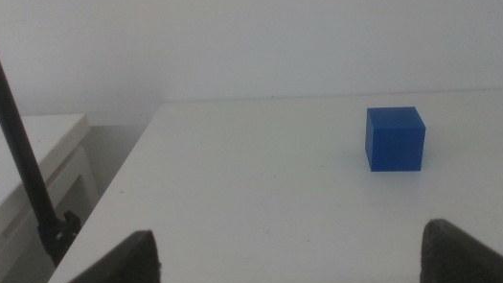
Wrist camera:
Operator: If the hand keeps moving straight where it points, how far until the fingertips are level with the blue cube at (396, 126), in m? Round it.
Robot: 0.32 meters
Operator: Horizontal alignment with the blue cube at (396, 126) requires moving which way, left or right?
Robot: Right
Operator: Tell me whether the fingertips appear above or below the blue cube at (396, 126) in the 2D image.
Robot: Below
